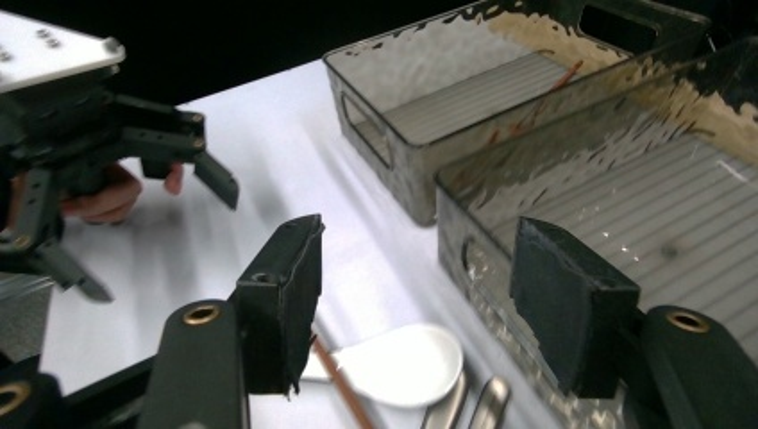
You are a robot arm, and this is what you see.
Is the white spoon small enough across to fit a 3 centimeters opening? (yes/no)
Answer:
No
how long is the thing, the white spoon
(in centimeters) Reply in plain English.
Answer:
About 6.0 centimeters.
